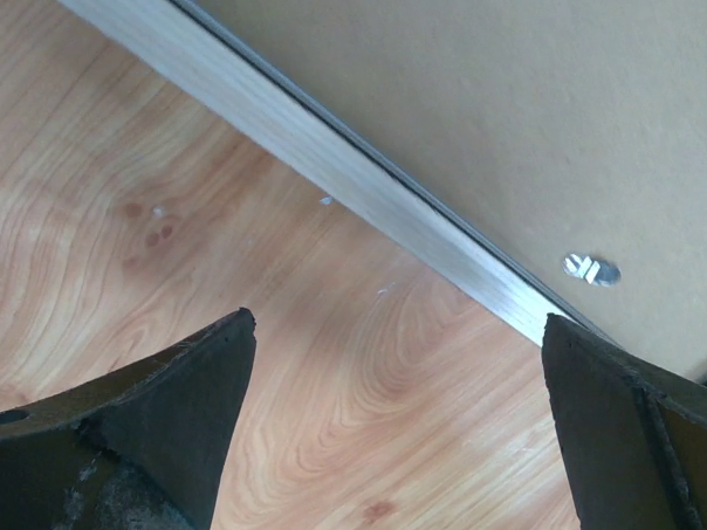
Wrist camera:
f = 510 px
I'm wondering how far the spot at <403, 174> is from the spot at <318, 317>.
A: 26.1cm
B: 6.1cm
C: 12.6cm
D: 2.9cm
B
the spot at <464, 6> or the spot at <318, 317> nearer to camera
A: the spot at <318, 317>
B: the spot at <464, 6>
B
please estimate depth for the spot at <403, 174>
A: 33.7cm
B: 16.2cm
B
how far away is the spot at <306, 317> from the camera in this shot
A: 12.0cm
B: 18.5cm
B
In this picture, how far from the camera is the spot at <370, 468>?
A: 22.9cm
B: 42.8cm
A
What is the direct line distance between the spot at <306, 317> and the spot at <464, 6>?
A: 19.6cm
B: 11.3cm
B
